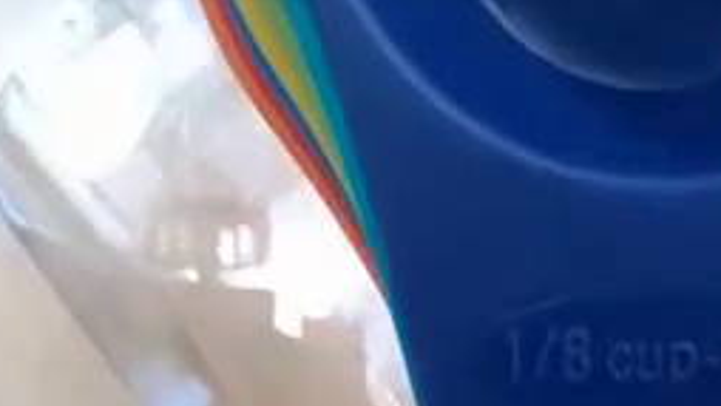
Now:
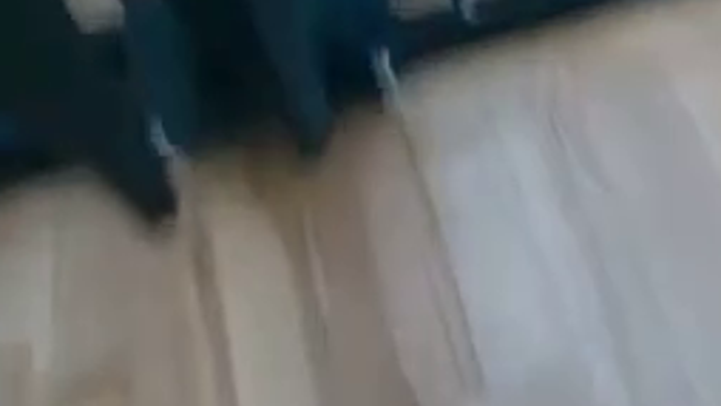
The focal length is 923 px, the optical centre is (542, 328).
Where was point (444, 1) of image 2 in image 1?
out of view
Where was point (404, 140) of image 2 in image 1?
out of view
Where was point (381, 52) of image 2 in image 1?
out of view
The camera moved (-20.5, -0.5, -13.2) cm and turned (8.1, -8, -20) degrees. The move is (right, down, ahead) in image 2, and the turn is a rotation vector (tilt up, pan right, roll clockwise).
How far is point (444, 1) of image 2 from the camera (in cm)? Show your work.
Same point in image 1: out of view, so can't triangulate
Depth ≈ 45.2 cm
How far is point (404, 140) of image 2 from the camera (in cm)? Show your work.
Same point in image 1: out of view, so can't triangulate
Depth ≈ 43.1 cm
